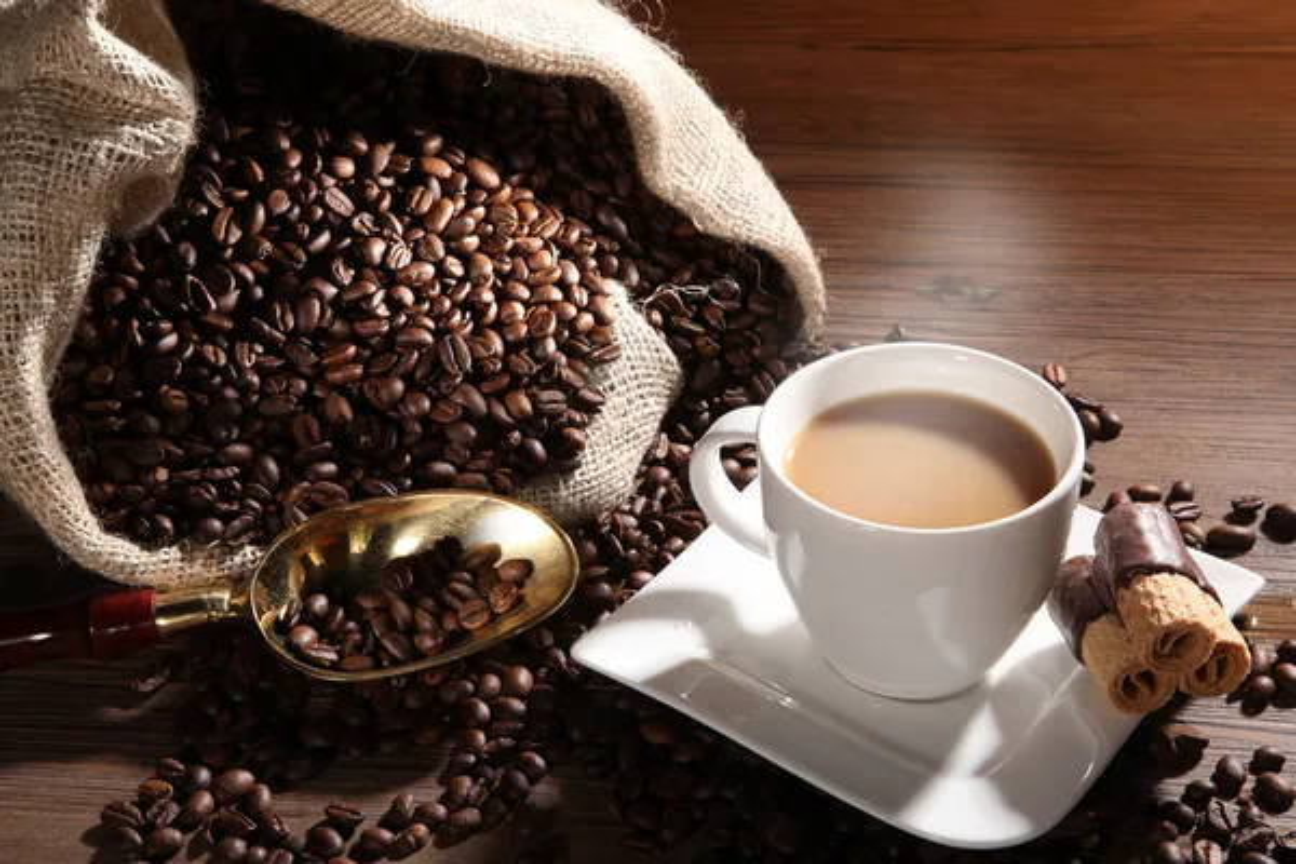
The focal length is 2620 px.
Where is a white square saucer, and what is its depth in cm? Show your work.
Pixel: (865, 735)
Edge pixels: (586, 638), (1117, 748)
Span in pixels = √((1117 − 586)² + (748 − 638)²) = 542 px
True span ≈ 14.4 cm
Depth = focal length × true span / span in pixels = 2620 × 14.4 / 542 = 69.6 cm
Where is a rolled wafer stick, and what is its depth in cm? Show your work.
Pixel: (1154, 588)
Edge pixels: (1117, 508), (1193, 668)
Span in pixels = √((1193 − 1117)² + (668 − 508)²) = 177 px
True span ≈ 4.6 cm
Depth = focal length × true span / span in pixels = 2620 × 4.6 / 177 = 68.1 cm
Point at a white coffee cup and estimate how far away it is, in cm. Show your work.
Pixel: (888, 569)
Edge pixels: (741, 409), (1022, 625)
Span in pixels = √((1022 − 741)² + (625 − 409)²) = 354 px
True span ≈ 9.2 cm
Depth = focal length × true span / span in pixels = 2620 × 9.2 / 354 = 68.1 cm
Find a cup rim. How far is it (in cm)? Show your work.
Pixel: (929, 346)
Edge pixels: (757, 424), (1081, 450)
Span in pixels = √((1081 − 757)² + (450 − 424)²) = 325 px
True span ≈ 8.2 cm
Depth = focal length × true span / span in pixels = 2620 × 8.2 / 325 = 66.1 cm
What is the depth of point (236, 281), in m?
0.77
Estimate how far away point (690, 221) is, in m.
0.85
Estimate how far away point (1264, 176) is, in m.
0.97
